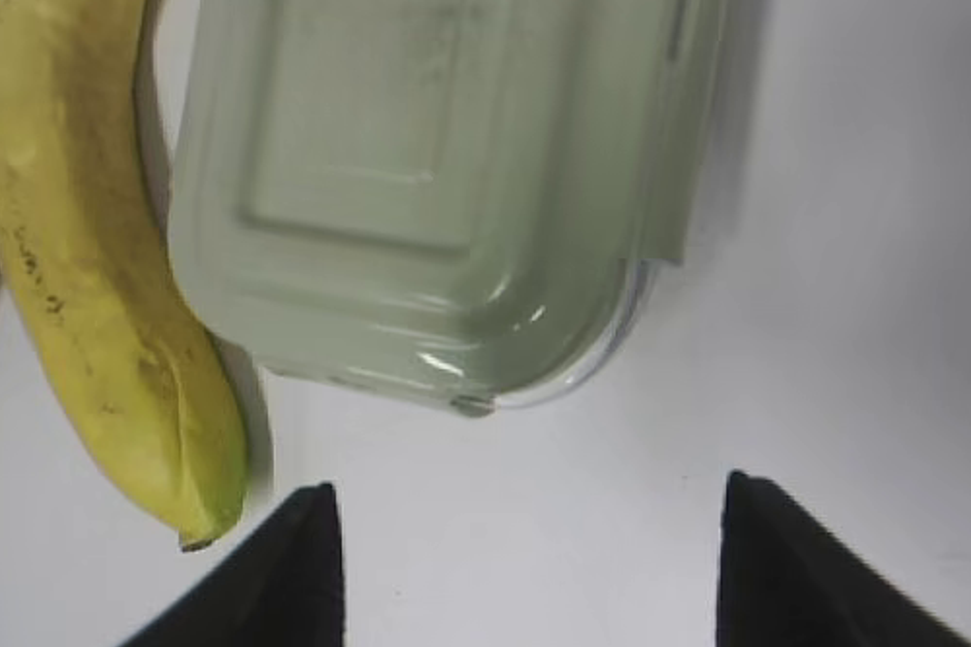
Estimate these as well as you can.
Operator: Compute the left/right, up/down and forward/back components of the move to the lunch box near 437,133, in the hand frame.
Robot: 1.4 centimetres to the left, 3.8 centimetres up, 7.1 centimetres forward
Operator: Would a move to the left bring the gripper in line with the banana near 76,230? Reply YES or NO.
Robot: YES
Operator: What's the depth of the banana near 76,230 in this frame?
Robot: 24.5 centimetres
